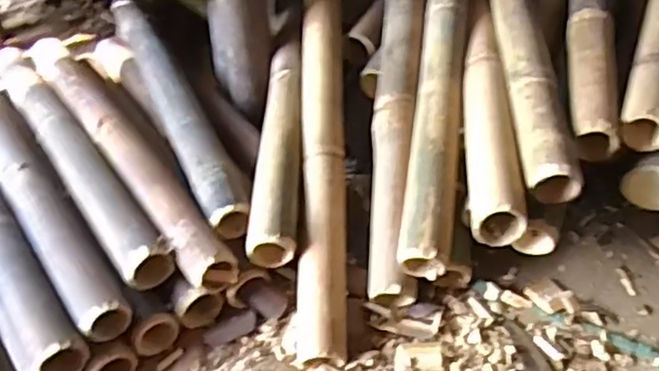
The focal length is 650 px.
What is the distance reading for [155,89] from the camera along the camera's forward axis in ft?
3.353

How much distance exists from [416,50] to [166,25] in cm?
55.1

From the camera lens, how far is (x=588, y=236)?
80.4cm

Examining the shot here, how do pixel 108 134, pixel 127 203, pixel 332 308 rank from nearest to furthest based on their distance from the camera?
1. pixel 332 308
2. pixel 127 203
3. pixel 108 134

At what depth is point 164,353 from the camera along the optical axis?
0.782 m

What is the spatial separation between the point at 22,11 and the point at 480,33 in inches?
42.37

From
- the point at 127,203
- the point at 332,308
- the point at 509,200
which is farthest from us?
the point at 127,203

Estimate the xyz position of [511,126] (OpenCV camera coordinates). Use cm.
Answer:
(21.4, -6.9, 73.9)

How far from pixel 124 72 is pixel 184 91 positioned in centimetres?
20.7

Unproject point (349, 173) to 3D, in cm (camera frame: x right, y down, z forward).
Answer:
(3.1, -1.8, 94.3)

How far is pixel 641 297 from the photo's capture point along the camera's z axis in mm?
734

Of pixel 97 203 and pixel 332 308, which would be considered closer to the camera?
pixel 332 308

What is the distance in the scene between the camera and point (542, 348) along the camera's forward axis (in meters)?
0.702

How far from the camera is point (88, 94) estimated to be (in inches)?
40.04

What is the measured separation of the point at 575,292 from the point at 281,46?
56.8 centimetres

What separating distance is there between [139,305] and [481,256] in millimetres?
417

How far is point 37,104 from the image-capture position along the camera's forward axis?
40.94 inches

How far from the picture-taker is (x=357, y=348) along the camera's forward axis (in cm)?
74.3

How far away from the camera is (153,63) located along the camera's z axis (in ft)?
3.437

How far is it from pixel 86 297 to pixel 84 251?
83 mm

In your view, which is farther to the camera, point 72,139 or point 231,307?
point 72,139

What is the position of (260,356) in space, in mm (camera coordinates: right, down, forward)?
(-78, 197, 761)

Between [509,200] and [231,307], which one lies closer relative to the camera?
[509,200]
